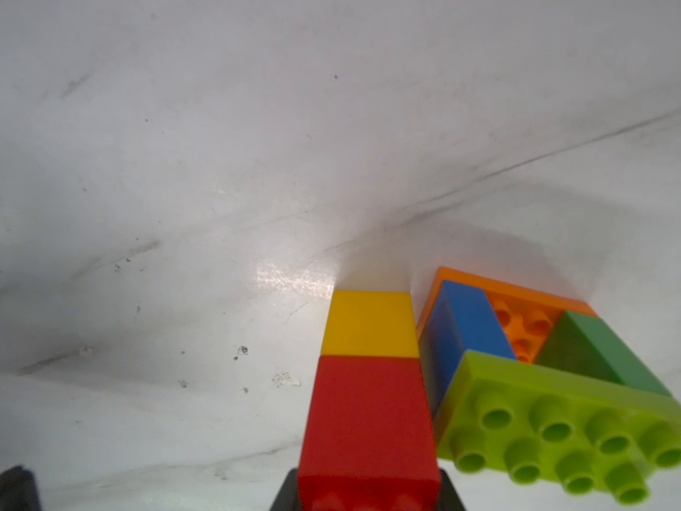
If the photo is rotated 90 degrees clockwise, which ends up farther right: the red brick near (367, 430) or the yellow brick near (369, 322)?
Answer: the yellow brick
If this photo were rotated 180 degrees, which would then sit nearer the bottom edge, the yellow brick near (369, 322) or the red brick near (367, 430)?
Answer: the yellow brick
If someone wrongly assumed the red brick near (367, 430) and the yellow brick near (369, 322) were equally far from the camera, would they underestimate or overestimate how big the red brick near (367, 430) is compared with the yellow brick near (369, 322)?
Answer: overestimate
